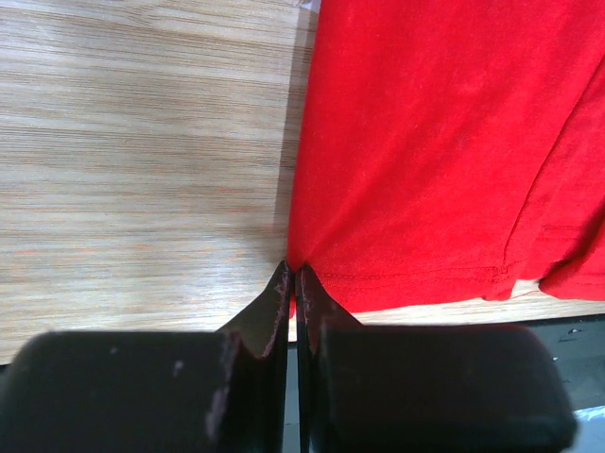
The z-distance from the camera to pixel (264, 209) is 134 mm.
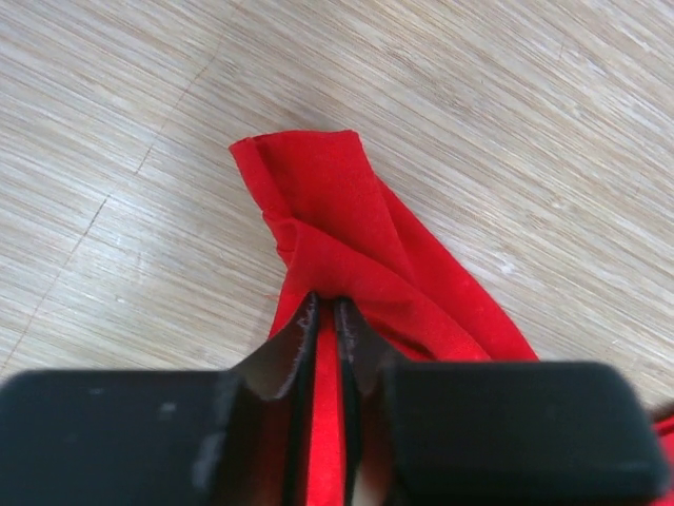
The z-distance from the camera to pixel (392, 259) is 159 mm.
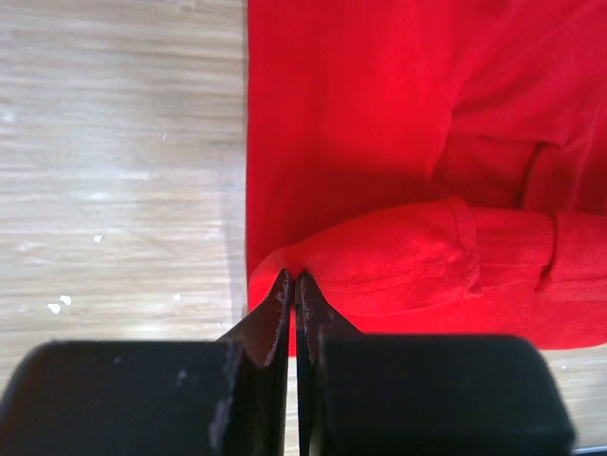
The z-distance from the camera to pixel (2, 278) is 213 mm.
